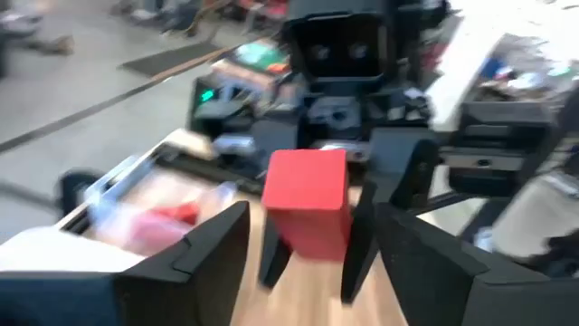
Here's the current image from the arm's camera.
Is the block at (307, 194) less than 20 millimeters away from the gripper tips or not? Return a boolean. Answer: true
